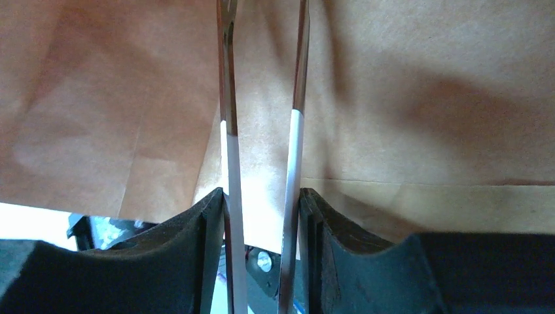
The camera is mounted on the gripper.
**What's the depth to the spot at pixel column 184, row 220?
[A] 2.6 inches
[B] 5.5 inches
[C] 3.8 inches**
C

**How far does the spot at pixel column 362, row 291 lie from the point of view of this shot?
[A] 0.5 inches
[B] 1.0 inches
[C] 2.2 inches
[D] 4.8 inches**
C

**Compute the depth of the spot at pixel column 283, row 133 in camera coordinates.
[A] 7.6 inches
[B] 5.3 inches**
A

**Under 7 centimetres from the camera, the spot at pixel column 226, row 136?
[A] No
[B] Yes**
A

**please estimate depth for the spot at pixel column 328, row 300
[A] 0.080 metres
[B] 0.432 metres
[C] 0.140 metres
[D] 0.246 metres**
A

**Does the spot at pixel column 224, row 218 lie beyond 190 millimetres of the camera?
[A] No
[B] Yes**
A

